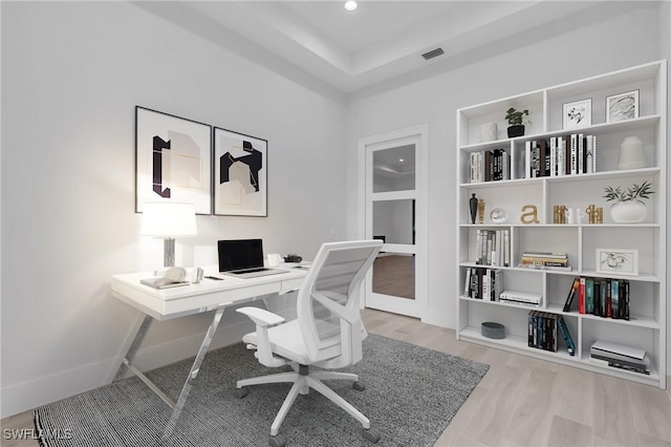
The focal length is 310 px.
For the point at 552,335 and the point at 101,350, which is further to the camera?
the point at 552,335

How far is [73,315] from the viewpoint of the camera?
6.81 ft

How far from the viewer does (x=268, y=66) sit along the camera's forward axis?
3.29 m

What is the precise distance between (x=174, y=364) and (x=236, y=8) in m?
2.99

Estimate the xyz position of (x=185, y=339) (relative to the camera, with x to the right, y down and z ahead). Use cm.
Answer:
(-127, 98, 262)

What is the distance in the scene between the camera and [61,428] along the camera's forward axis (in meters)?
1.69

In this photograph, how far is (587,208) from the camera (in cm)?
258

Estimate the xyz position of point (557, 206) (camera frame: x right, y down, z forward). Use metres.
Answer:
(1.92, -0.15, 2.69)

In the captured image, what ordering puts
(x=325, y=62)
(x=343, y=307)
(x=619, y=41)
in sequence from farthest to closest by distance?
1. (x=325, y=62)
2. (x=619, y=41)
3. (x=343, y=307)

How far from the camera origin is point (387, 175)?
158 inches

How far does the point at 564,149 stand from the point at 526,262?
988 mm

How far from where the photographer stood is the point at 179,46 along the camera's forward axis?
2586 mm

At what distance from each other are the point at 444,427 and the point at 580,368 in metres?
1.48

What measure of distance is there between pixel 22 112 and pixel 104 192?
1.99ft

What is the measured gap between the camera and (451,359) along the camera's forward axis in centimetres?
258

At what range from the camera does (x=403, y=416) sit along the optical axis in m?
1.81

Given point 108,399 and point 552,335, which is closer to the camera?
point 108,399

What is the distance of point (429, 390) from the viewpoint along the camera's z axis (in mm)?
2092

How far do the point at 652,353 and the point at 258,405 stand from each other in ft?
9.57

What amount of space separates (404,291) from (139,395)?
2801 mm

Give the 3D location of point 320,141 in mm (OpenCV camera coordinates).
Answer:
(-192, -1041, 3934)

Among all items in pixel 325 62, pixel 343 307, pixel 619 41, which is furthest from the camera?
pixel 325 62

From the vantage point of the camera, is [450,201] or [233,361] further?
[450,201]
